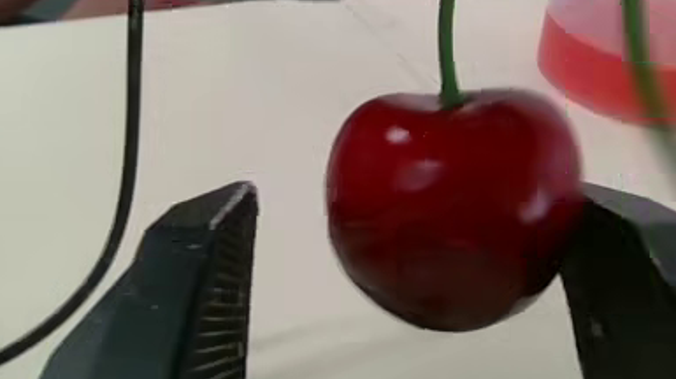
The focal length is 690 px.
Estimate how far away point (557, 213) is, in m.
0.080
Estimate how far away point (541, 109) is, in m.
0.085
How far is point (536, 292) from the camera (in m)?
0.083
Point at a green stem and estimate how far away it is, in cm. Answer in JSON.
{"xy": [452, 97], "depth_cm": 8.8}
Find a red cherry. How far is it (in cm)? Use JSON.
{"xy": [455, 202], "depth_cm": 7.8}
